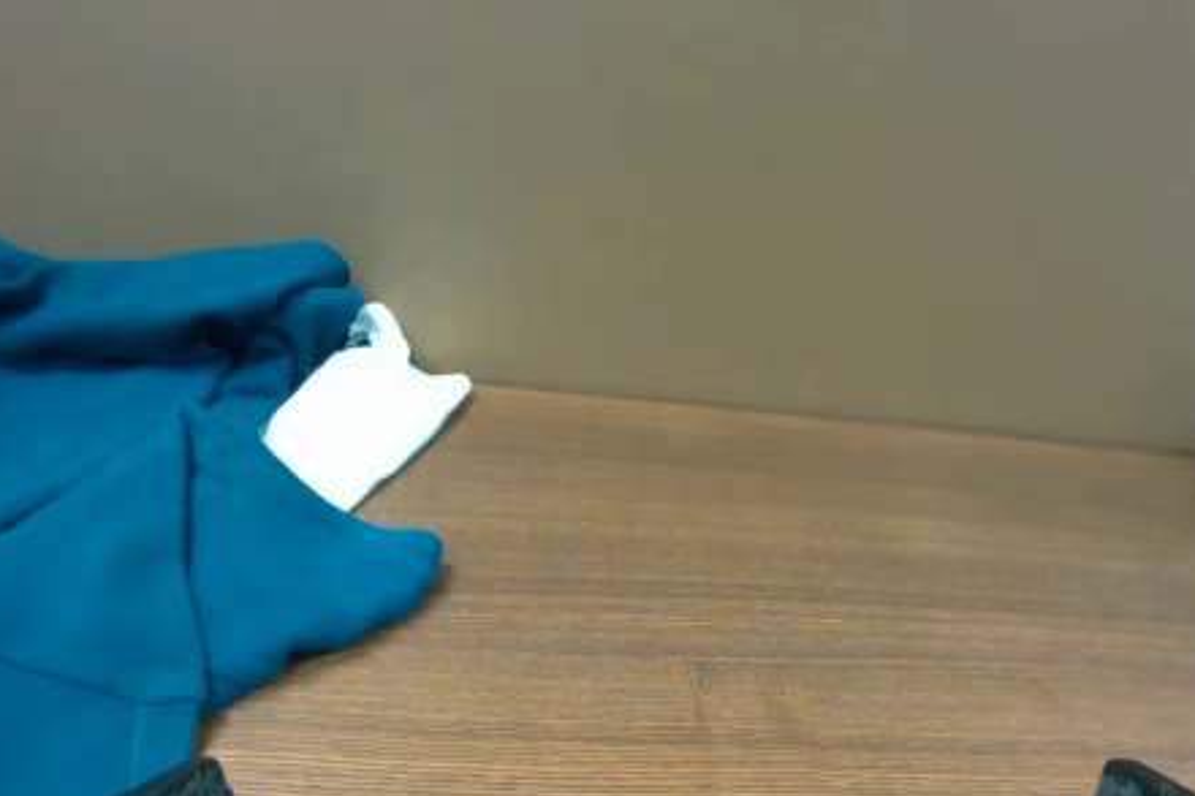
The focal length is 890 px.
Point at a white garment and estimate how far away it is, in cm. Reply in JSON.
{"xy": [362, 417], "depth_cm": 48.8}
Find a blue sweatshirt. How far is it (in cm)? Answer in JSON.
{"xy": [80, 569], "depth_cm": 32.3}
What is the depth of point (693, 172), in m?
0.55
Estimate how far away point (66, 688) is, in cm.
29.0
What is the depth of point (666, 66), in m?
0.51
